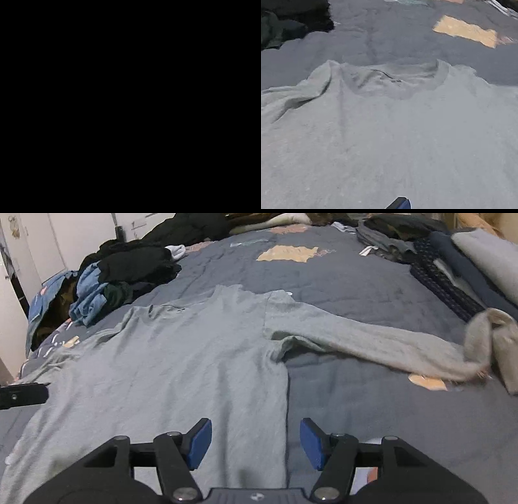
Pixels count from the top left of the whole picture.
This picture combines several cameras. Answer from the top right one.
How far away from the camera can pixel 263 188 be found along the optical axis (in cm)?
26.2

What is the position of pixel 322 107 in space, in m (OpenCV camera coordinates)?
(-0.091, 0.002, 0.385)

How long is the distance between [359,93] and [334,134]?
102 millimetres

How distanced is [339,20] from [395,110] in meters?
0.450

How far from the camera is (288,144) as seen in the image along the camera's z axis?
1.050 ft

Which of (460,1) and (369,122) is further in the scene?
(460,1)

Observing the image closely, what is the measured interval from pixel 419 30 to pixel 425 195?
0.565 meters

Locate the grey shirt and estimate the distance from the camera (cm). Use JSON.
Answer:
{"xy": [395, 157], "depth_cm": 32.4}

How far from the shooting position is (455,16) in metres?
0.940

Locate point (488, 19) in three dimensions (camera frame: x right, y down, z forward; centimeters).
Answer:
(35.3, -32.1, 100.0)

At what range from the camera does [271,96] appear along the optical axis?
376mm

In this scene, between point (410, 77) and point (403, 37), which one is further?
point (403, 37)

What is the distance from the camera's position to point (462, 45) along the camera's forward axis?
70.6 centimetres

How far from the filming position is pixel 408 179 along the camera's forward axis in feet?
0.972

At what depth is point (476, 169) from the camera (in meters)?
0.315

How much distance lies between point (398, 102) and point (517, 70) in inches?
13.16

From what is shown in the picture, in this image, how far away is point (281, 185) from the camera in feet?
0.885

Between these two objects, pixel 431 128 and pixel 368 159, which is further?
pixel 431 128
